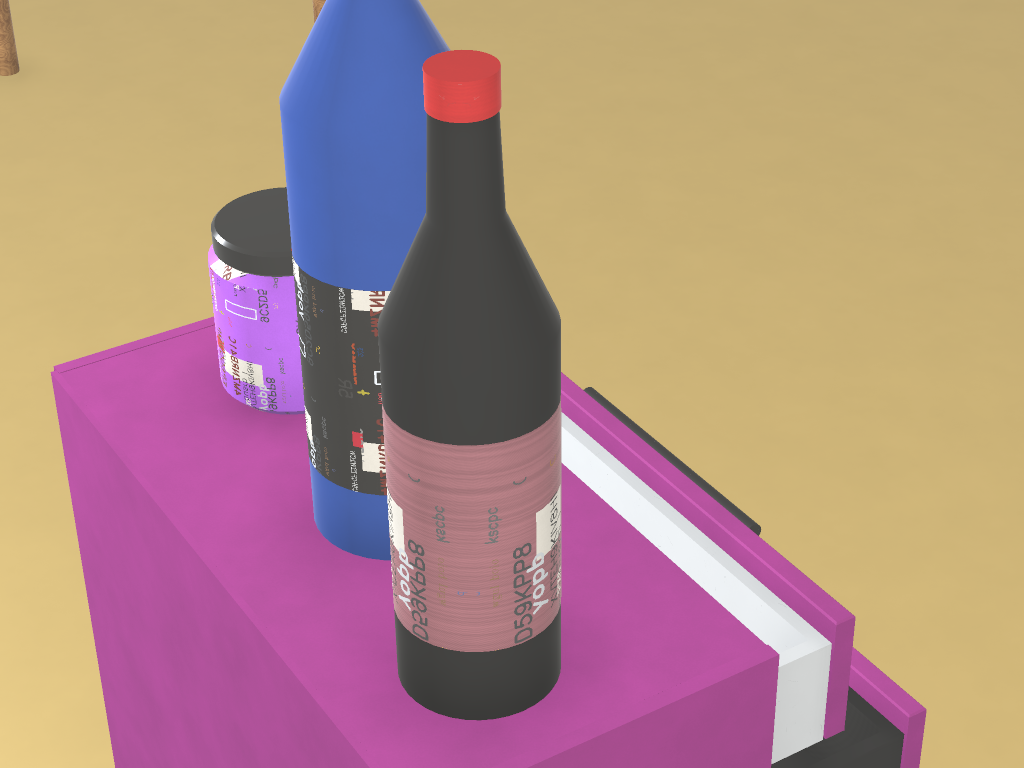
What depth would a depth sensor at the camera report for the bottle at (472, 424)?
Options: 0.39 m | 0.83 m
0.83 m
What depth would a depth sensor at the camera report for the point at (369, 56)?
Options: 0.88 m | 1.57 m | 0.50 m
0.88 m
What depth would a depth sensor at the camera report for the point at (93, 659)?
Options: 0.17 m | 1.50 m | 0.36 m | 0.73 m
1.50 m
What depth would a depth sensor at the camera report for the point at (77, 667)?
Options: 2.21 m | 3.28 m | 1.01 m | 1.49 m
1.49 m
